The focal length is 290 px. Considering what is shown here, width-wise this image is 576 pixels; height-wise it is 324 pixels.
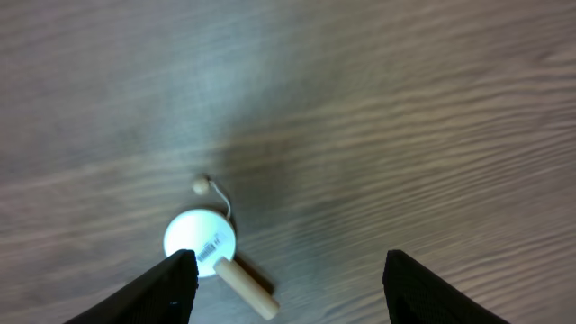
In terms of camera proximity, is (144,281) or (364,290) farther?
(364,290)

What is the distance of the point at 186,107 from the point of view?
202 millimetres

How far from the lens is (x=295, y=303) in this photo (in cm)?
24.1

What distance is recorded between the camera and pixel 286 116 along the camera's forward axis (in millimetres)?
214

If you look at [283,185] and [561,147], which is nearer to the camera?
[283,185]

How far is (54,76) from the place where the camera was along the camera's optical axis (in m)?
0.186

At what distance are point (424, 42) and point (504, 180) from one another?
5.57 inches

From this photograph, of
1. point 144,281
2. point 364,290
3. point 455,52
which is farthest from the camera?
point 364,290

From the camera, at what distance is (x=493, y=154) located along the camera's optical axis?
0.811 ft

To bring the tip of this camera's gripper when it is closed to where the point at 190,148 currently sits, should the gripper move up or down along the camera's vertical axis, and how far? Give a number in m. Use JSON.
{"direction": "up", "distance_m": 0.044}

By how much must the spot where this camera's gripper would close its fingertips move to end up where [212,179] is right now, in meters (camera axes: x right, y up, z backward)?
(-0.053, 0.021, -0.118)

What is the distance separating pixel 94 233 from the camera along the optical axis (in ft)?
0.677

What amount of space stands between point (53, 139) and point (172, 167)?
7.7 cm

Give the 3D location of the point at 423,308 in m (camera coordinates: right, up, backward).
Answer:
(0.033, -0.035, -0.069)

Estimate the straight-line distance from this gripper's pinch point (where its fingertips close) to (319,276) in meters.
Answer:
0.161

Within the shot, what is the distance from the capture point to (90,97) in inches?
7.52

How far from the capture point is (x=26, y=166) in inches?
7.56

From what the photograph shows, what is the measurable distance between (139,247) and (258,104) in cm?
13.7

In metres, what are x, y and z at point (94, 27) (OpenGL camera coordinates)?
(-0.122, 0.085, -0.184)

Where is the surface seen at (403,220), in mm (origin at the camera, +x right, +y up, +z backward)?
(99, -51, -244)

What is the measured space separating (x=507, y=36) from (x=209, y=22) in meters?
0.231

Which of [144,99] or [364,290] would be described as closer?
[144,99]

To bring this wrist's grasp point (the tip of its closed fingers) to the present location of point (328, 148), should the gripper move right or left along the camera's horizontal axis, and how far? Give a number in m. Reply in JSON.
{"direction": "right", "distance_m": 0.033}

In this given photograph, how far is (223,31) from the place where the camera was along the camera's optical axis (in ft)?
0.646

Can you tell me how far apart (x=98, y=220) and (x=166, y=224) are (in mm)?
46

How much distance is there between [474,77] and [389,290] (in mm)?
213

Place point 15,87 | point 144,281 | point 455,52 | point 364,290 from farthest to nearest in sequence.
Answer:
1. point 364,290
2. point 455,52
3. point 15,87
4. point 144,281
